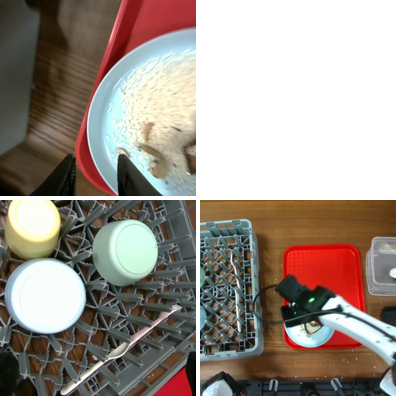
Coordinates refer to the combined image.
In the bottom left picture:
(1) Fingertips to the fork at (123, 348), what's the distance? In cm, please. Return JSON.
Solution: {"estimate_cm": 27.6}
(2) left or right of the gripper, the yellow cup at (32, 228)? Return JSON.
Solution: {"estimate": "left"}
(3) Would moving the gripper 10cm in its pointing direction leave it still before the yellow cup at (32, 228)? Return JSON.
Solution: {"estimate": true}
